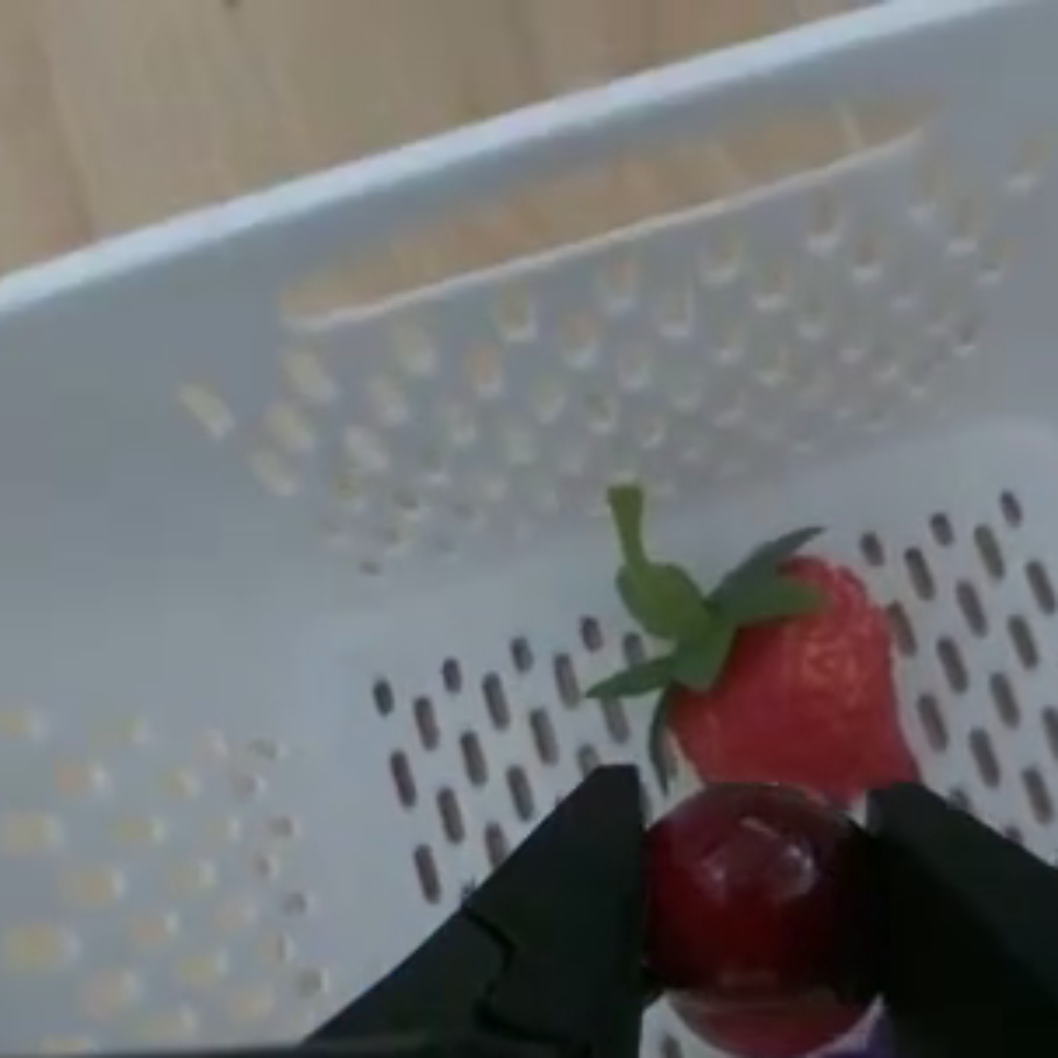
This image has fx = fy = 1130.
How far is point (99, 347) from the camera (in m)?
0.093
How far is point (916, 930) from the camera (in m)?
0.089
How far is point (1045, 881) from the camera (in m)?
0.082
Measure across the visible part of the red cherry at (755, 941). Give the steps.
Physical size ≈ 2.3 cm
Edge pixels: (755, 787), (755, 1056)
Size in pixels = 1056 - 787 = 269 px
